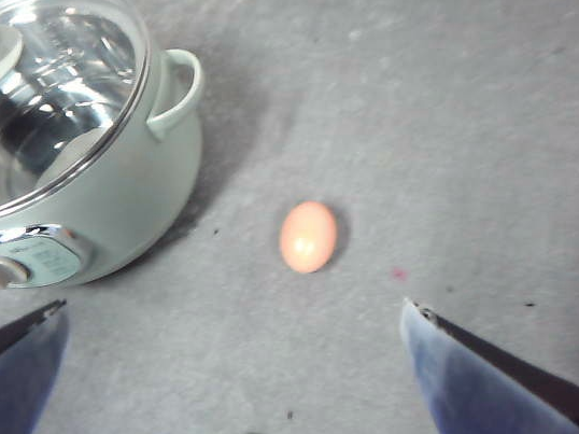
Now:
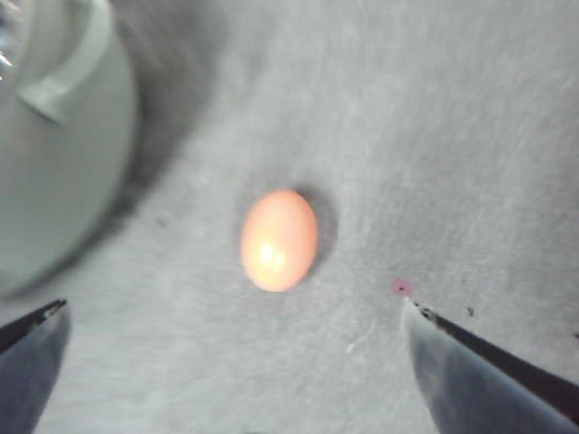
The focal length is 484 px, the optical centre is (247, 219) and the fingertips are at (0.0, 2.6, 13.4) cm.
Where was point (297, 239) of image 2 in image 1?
[322, 233]
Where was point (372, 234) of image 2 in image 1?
[377, 237]
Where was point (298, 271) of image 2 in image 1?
[323, 257]
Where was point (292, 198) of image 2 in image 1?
[318, 208]
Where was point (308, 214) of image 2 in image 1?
[329, 220]
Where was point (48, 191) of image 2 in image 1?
[147, 191]
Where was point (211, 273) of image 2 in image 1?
[254, 265]
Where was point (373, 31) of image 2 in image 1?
[374, 102]
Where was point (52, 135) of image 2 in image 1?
[155, 151]
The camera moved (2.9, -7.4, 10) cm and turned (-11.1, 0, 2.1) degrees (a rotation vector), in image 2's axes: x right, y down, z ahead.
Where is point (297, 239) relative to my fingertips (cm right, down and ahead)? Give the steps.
Same point in image 1: (322, 233)
Lens distortion: small
Corrected for the turn = (322, 233) rotated by (11.1, 0, -2.1) degrees = (322, 136)
Disparity in y = 136 - 239 = -103 px
Pixels from centre = 136 - 219 = -83 px
Depth = (focal length × move down - pixels from centre × move ahead) / disparity = (484 × (-7.4) - (-83) × 10) / (-103) = (-3581.6 - (-830)) / (-103) = -2751.6 / (-103) = 26.7 cm
Right of the camera = (x - centre x) × depth / focal length = (297 - 247) × 26.7 / 484 = 2.8 cm
Down from the camera = (y - centre y) × depth / focal length = (239 - 219) × 26.7 / 484 = 1.1 cm
From the fingertips = (right, down, depth) - fingertips = (2.8, 1.1, 26.7) - (0.0, 2.6, 13.4) = (2.8, -1.5, 13.3) cm
Between the fingers? no
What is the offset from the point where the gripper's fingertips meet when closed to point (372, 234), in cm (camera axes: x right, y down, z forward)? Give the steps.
Same point in image 1: (377, 237)
Lens distortion: small
Corrected for the turn = (377, 237) rotated by (11.1, 0, -2.1) degrees = (377, 138)
Disparity in y = 138 - 234 = -96 px
Pixels from centre = 138 - 219 = -81 px
Depth = (focal length × move down - pixels from centre × move ahead) / disparity = (484 × (-7.4) - (-81) × 10) / (-96) = (-3581.6 - (-810)) / (-96) = -2771.6 / (-96) = 28.9 cm
Right of the camera = (x - centre x) × depth / focal length = (372 - 247) × 28.9 / 484 = 7.5 cm
Down from the camera = (y - centre y) × depth / focal length = (234 - 219) × 28.9 / 484 = 0.9 cm
From the fingertips = (right, down, depth) - fingertips = (7.5, 0.9, 28.9) - (0.0, 2.6, 13.4) = (7.5, -1.7, 15.5) cm
Between the fingers? no
